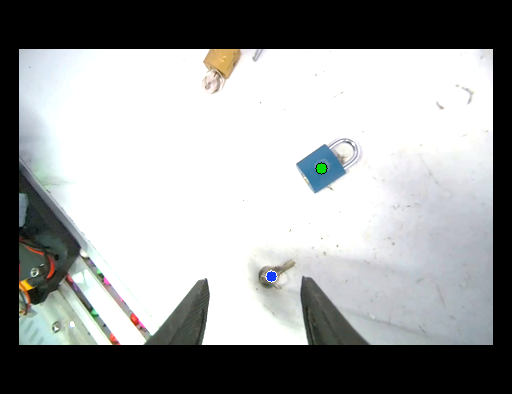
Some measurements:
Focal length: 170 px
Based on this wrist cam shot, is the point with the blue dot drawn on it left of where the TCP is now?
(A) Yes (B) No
B
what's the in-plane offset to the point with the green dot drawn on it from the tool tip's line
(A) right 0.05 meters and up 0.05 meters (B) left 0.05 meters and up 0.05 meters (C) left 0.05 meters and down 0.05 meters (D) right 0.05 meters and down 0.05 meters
A
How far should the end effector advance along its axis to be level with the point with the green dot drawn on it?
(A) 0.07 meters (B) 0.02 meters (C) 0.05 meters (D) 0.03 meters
C
